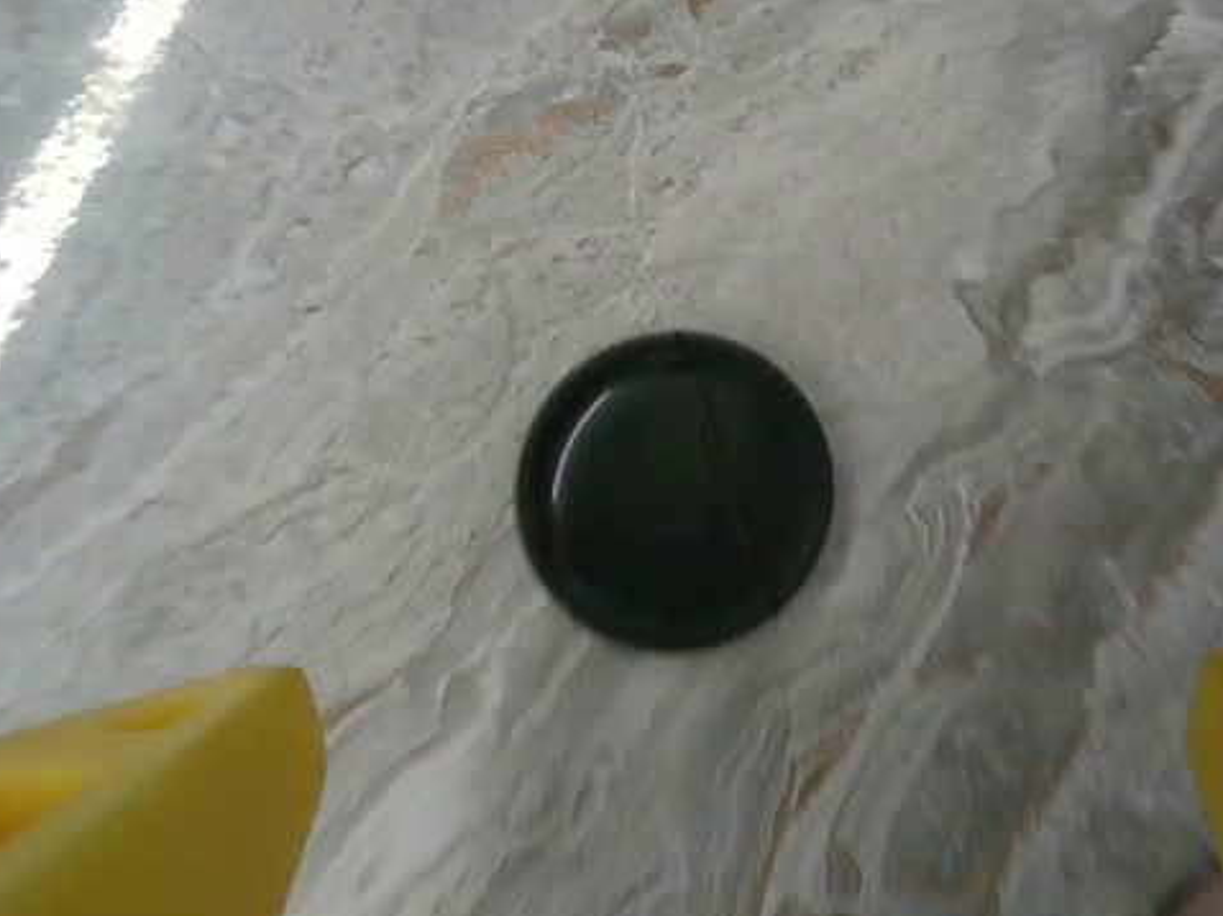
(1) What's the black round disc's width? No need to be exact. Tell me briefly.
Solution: Just about 48 millimetres.
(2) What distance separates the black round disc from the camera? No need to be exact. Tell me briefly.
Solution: Estimated at 150 millimetres.
